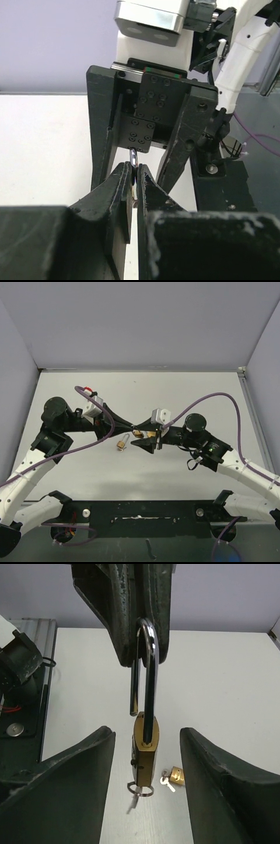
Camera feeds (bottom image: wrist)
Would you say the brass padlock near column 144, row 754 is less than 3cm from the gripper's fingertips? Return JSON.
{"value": false}
